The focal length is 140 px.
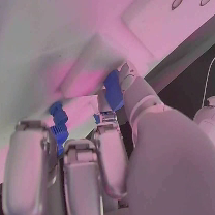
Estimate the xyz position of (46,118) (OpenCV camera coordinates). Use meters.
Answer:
(-0.062, 0.008, 0.138)

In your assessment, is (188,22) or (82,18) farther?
(188,22)

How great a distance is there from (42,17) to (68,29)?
0.060 ft

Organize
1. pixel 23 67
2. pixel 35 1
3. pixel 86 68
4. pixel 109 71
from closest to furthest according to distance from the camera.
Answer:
pixel 35 1
pixel 23 67
pixel 86 68
pixel 109 71

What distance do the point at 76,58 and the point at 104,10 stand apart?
34 millimetres

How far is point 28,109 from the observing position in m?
0.106

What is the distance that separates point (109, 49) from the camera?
0.107 m

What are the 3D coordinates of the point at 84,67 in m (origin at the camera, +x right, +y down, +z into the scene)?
(-0.018, -0.024, 0.105)

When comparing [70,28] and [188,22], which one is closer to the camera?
[70,28]

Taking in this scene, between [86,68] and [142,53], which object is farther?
[142,53]

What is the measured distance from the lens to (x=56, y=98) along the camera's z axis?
12.4 centimetres

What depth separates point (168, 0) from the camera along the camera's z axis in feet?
0.285

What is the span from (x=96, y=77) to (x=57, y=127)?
52mm

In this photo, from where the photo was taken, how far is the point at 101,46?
0.100 metres

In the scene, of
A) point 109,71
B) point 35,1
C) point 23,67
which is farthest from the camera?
point 109,71

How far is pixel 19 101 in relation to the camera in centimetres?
9.1

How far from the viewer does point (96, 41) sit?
0.095 m

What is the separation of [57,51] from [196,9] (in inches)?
5.66

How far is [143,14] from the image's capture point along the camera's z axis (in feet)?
0.294

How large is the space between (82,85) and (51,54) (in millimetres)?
43

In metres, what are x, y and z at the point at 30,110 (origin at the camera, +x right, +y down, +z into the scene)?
(-0.064, 0.001, 0.109)

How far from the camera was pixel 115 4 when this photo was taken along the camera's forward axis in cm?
7.9
